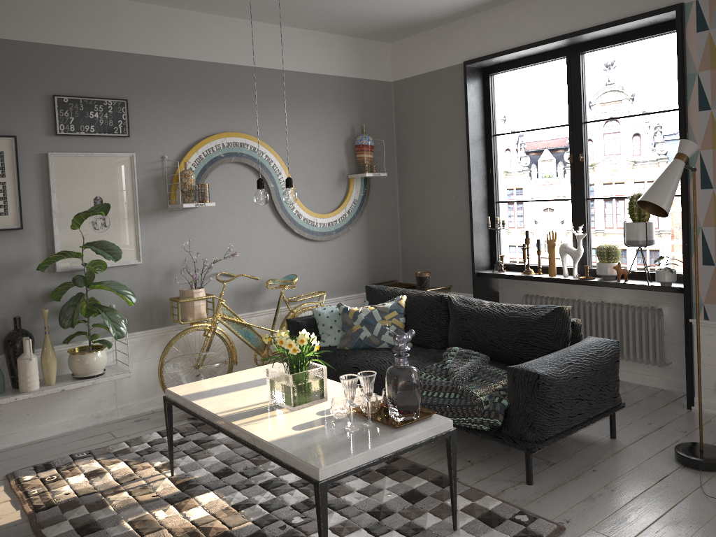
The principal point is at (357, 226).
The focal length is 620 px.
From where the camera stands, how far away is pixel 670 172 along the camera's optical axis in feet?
10.3

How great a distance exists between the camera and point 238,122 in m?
5.04

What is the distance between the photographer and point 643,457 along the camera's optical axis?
11.0 ft

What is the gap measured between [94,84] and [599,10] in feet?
11.8

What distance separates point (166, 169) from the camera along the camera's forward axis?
4642 millimetres

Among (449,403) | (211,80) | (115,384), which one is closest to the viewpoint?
(449,403)

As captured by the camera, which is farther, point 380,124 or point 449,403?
point 380,124

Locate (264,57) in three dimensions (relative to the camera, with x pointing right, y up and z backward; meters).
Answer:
(-0.78, 1.41, -5.19)

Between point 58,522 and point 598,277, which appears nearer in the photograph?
point 58,522

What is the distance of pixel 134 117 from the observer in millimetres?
4509

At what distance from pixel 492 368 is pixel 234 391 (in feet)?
4.83

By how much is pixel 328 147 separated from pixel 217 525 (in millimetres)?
3503

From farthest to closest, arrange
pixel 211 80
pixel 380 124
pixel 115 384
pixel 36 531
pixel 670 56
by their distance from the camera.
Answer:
1. pixel 670 56
2. pixel 380 124
3. pixel 211 80
4. pixel 115 384
5. pixel 36 531

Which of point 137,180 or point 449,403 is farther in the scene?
point 137,180

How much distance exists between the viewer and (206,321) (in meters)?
4.84

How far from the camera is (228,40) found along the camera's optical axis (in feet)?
16.3

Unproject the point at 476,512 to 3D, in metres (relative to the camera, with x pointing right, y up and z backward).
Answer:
(0.54, -1.31, -2.84)

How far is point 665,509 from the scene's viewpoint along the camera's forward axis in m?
2.81

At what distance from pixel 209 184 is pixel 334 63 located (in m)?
1.69

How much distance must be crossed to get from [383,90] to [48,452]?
13.5 ft

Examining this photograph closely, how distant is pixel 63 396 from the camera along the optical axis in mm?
4208

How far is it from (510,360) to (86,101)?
10.9 ft

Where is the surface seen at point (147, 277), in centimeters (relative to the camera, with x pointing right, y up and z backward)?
(-156, -38, -457)
